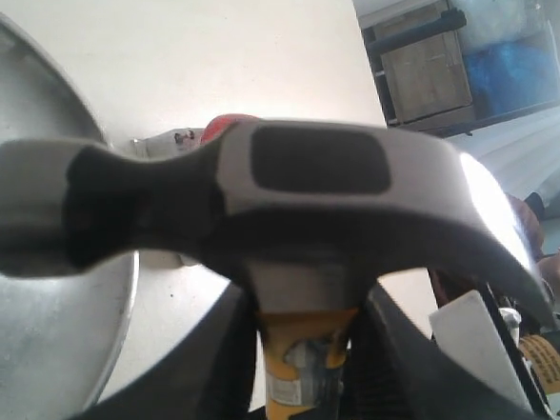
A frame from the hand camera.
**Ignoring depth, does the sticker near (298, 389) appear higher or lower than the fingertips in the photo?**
Lower.

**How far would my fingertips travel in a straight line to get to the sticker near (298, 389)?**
1.9 centimeters.

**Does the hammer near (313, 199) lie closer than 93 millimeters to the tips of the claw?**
Yep.

